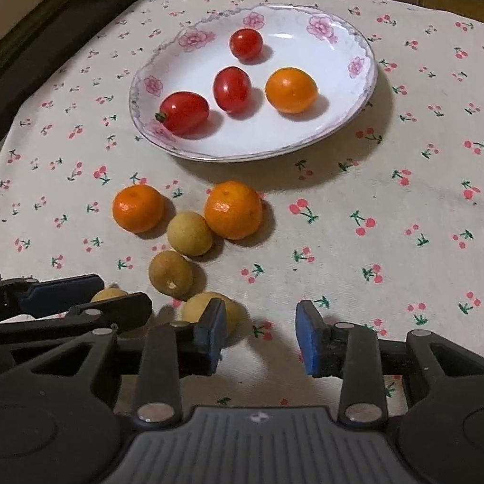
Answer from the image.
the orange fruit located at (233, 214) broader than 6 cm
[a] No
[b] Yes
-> a
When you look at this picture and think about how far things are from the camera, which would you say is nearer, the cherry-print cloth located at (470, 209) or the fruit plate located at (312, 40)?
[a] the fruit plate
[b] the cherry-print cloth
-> b
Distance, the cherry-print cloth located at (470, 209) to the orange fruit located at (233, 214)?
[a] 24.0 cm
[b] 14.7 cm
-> b
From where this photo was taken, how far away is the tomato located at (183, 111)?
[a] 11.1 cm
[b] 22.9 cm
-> b
